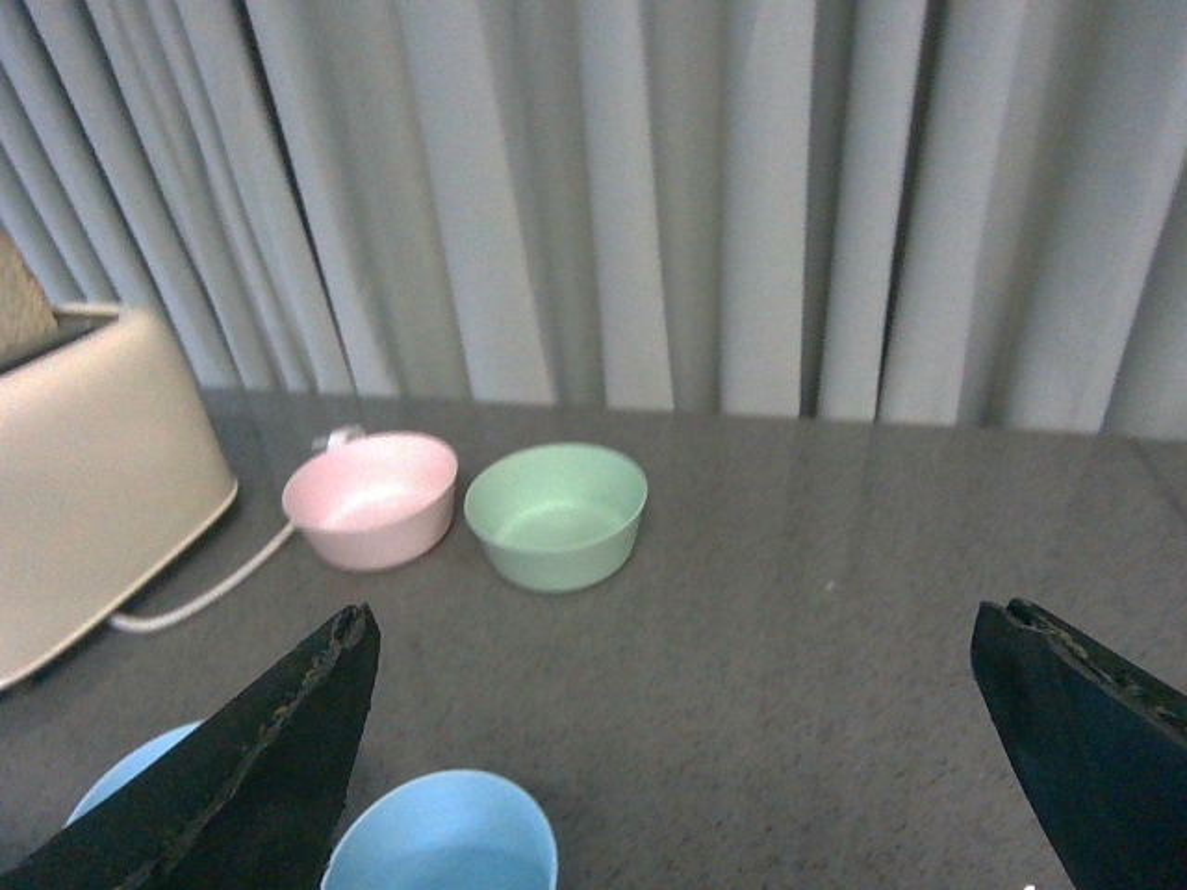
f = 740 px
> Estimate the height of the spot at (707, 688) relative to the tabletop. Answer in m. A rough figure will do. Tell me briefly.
Its height is 0.00m.
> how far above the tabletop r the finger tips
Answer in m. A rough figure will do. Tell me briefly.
I'd estimate 0.24m.
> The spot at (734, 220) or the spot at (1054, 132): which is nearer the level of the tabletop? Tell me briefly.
It's the spot at (734, 220).
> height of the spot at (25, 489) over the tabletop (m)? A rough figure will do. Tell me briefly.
Its height is 0.11m.
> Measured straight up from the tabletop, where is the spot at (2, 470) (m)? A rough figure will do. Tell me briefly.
It's 0.13m up.
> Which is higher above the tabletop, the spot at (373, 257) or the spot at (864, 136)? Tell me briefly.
It's the spot at (864, 136).
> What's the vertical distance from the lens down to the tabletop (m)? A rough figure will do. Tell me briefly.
The camera is at 0.32m.
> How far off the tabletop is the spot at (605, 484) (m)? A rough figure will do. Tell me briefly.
It's 0.02m up.
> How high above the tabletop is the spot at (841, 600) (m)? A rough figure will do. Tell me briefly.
Its height is 0.00m.
